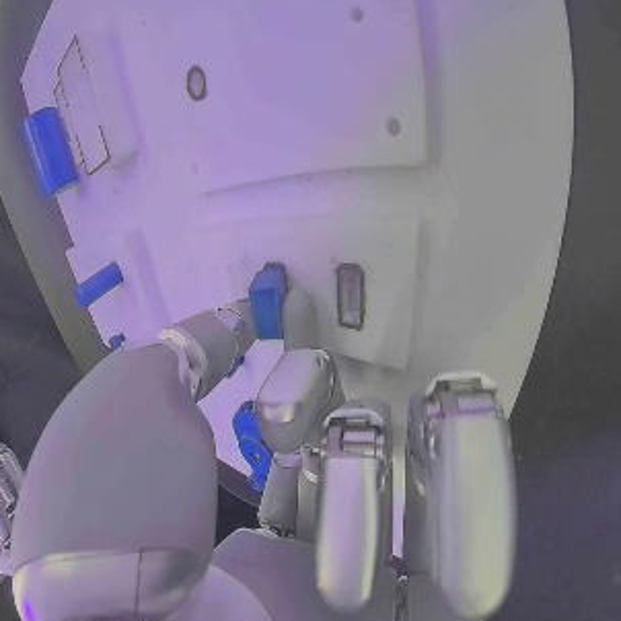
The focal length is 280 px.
Q1. Work out how far the surface at (138, 93) is from the camera's viewpoint.
(A) 207 mm (B) 340 mm (C) 558 mm (D) 126 mm
A1. D

Q2. Work out how far the surface at (212, 231) is from the camera's viewpoint.
(A) 71 mm (B) 36 mm (C) 144 mm
A2. C

Q3. Work out how far the surface at (221, 278) is from the camera's viewpoint.
(A) 237 mm (B) 153 mm
A3. B

